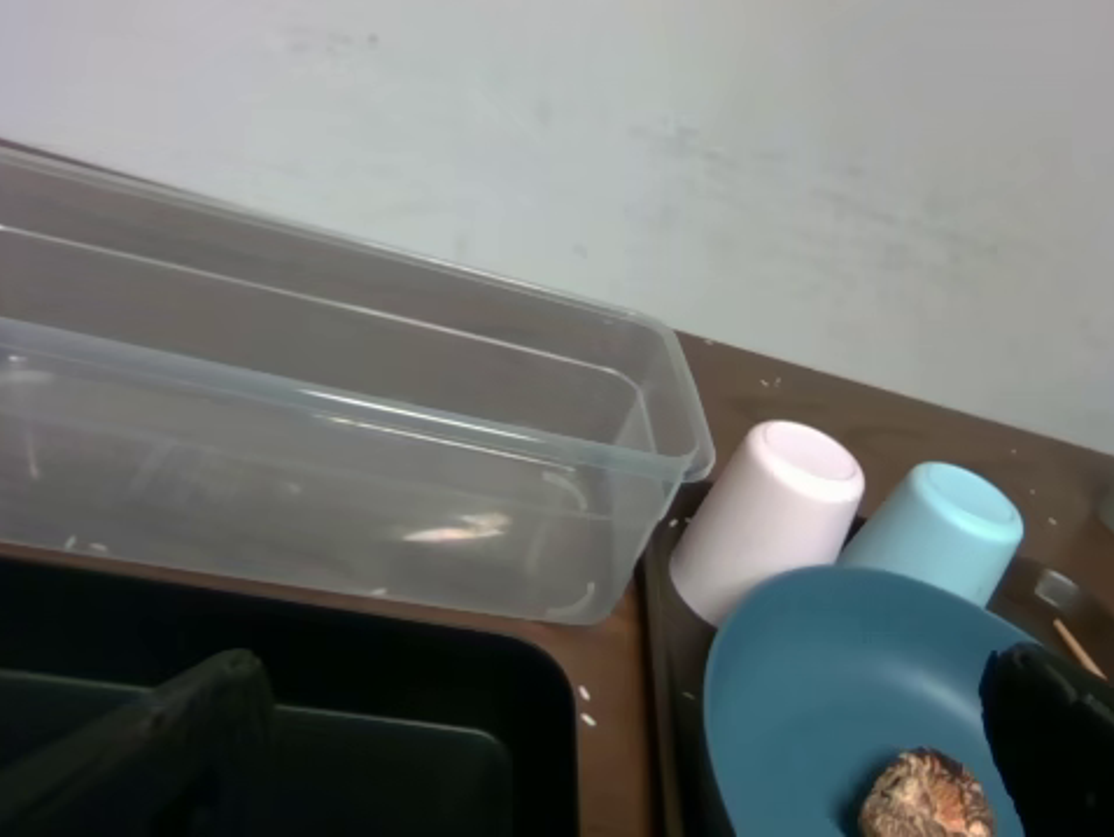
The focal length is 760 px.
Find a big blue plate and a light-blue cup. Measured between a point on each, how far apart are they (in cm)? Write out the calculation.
Big blue plate: at (854, 649), depth: about 34.2 cm
Light-blue cup: at (942, 535), depth: about 34.3 cm
Difference in the image plane: about 6.6 cm
Depth difference = 34.3 - 34.2 = 0.1 cm
Total distance = sqrt(difference in the image plane^2 + depth difference^2) = sqrt(6.6^2 + 0.1^2) = 6.6 cm
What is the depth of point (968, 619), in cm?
34.3
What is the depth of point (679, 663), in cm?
32.7
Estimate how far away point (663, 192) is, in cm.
57.5
